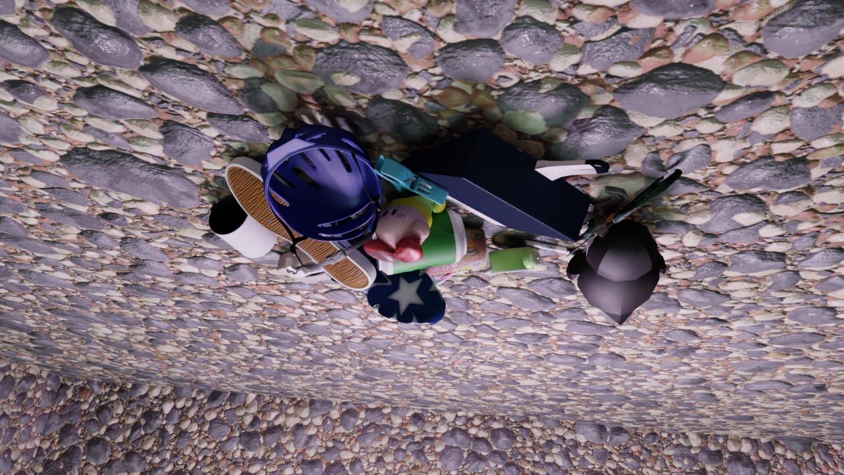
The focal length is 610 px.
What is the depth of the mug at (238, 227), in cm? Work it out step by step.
Edge pixels: (213, 205), (268, 253)
True size ~ 12.9 cm
Size in pixels = sqrt((268 - 213)**2 + (253 - 205)**2) = 73 px
Depth = focal length * true size / size in pixels = 610 * 12.9 / 73 = 107.8 cm
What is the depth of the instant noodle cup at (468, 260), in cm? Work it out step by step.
Edge pixels: (427, 268), (486, 268)
True size ~ 10.4 cm
Size in pixels = 486 - 427 = 59 px
Depth = focal length * true size / size in pixels = 610 * 10.4 / 59 = 107.5 cm
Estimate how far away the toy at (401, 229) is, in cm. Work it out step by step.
Edge pixels: (410, 197), (389, 262)
True size ~ 10.1 cm
Size in pixels = sqrt((410 - 389)**2 + (262 - 197)**2) = 68 px
Depth = focal length * true size / size in pixels = 610 * 10.1 / 68 = 90.6 cm
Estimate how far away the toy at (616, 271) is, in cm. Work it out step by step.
Edge pixels: (585, 298), (655, 241)
True size ~ 14.3 cm
Size in pixels = sqrt((655 - 585)**2 + (298 - 241)**2) = 90 px
Depth = focal length * true size / size in pixels = 610 * 14.3 / 90 = 96.9 cm
